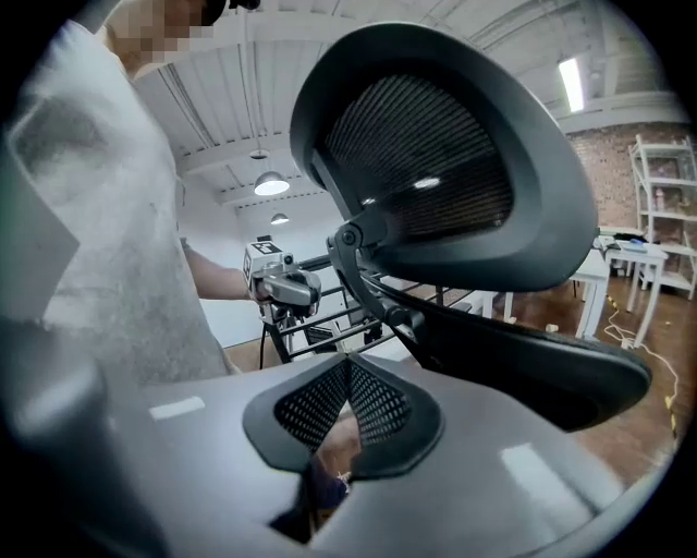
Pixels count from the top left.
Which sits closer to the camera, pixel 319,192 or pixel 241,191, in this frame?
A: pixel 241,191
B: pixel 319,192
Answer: A
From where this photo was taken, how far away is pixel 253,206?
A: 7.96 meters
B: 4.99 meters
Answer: B
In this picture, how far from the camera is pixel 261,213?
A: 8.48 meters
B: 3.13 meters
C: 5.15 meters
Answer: C
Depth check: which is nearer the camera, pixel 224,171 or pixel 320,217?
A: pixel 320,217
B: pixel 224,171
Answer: B
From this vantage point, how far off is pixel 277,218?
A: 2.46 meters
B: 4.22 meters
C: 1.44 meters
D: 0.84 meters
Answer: B
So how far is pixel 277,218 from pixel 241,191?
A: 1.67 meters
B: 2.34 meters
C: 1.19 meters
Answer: C
